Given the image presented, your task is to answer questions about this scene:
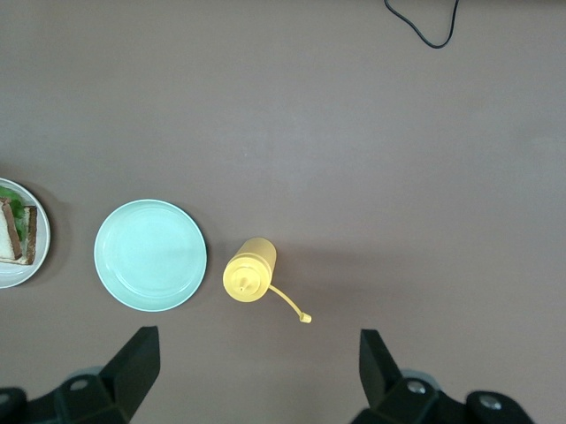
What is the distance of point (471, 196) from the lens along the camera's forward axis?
23.38 inches

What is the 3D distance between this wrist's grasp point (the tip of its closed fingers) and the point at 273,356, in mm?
505

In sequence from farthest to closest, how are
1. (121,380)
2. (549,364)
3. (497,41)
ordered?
(549,364) → (497,41) → (121,380)

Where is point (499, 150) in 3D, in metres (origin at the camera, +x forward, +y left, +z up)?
(0.587, -0.370, 0.109)

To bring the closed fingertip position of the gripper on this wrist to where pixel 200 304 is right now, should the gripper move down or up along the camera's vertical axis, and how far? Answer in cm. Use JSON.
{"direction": "down", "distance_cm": 10.6}

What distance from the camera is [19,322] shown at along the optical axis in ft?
2.087

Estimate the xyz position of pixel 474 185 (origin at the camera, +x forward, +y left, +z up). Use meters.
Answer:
(0.592, -0.330, 0.050)

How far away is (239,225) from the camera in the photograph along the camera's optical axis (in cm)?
60.9

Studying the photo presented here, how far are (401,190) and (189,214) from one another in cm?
37.6

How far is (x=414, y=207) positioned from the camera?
1.961 feet

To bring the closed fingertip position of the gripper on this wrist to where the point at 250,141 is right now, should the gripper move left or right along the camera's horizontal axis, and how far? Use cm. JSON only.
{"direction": "left", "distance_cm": 4.9}

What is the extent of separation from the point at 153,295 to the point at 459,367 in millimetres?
571

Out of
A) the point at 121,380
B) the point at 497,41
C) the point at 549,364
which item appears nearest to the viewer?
the point at 121,380

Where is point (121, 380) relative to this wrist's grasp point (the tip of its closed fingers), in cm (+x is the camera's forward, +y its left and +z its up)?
(-4.9, 4.5, 0.3)

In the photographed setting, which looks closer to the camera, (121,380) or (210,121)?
(121,380)

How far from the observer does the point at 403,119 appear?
588mm

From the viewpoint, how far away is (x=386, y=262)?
23.86 inches

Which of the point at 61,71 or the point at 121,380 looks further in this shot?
the point at 61,71

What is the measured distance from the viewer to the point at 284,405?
63.4 cm

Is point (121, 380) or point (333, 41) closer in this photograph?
point (121, 380)

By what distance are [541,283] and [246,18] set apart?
0.696 meters

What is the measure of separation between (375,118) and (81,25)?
536 mm

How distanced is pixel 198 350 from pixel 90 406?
0.583 meters

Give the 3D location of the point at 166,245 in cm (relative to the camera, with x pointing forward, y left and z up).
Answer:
(60.8, 21.1, -5.6)

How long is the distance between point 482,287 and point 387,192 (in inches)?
9.53

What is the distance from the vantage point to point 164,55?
590 mm

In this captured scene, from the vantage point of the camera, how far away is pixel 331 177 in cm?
59.8
